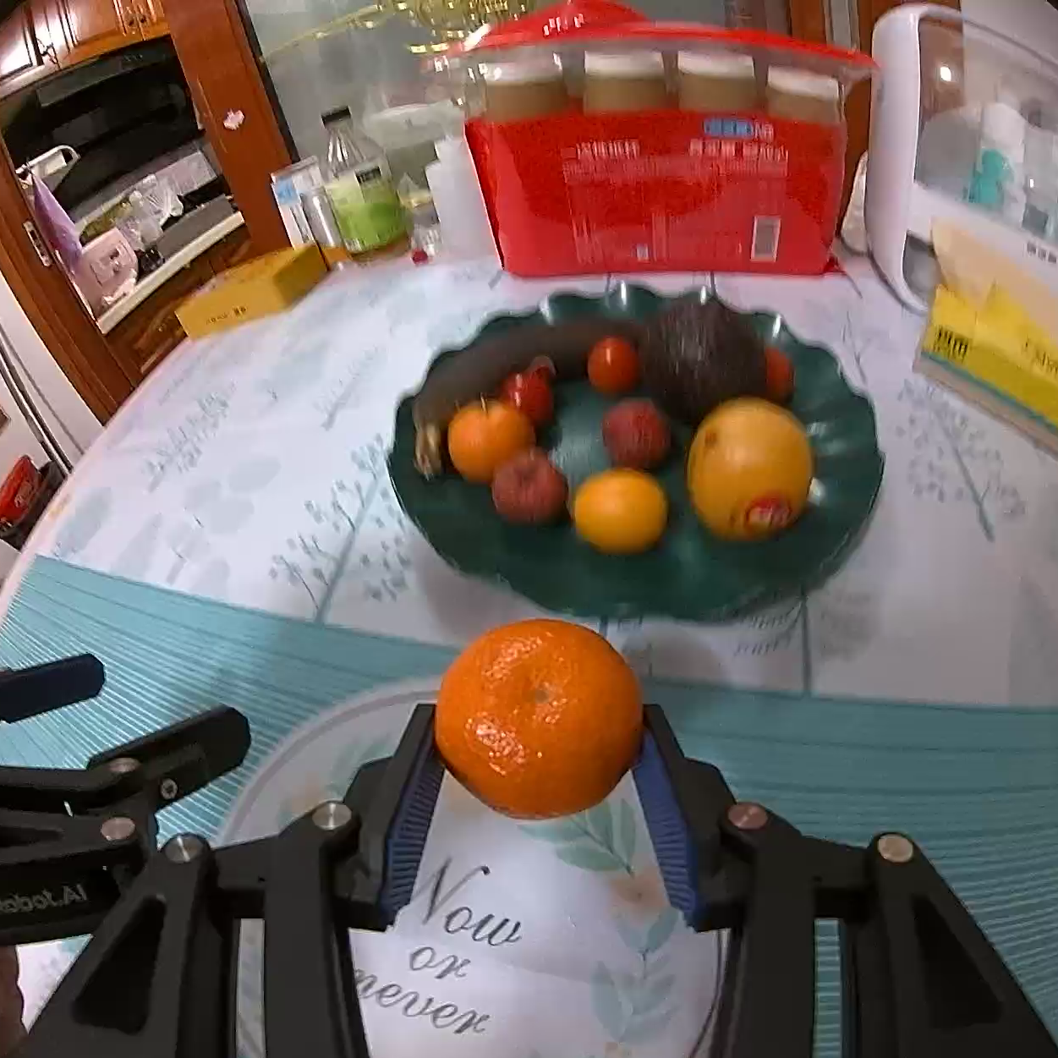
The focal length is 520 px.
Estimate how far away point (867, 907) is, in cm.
5.6
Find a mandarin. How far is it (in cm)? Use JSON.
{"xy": [539, 717], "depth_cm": 9.9}
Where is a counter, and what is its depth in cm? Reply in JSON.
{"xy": [957, 762], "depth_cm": 13.8}
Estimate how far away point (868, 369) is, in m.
0.260
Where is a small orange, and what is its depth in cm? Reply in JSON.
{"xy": [617, 510], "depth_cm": 18.9}
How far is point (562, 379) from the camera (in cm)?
26.6
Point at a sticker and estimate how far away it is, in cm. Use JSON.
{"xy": [767, 515], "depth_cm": 17.8}
